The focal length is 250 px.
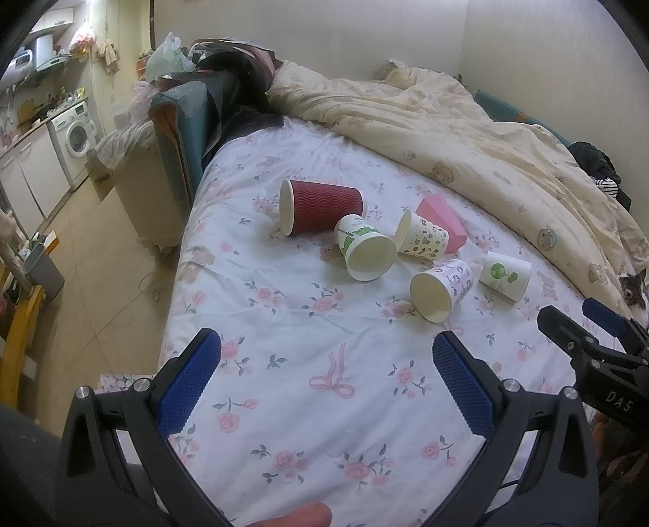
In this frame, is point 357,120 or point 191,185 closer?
point 191,185

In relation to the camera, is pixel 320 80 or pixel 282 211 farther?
pixel 320 80

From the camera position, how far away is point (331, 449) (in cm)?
18.5

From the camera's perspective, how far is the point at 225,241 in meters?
0.349

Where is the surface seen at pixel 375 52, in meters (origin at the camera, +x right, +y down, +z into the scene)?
(0.303, -1.274, 1.119)

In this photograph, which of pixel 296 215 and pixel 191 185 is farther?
pixel 191 185

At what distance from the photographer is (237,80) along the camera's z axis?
75.0 cm

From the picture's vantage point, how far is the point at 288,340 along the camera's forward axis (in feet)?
0.882

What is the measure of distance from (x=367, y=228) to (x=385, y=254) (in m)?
0.041

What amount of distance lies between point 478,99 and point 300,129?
4.037 feet

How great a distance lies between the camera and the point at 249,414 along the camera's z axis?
19.9 cm

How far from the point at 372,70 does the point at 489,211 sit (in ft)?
4.282

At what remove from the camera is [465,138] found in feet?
2.192

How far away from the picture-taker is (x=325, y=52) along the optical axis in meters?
1.103

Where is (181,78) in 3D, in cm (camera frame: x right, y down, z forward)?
(-40.5, -50.8, 46.9)

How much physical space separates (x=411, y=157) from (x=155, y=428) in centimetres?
63.6

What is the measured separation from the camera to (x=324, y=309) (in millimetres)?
302

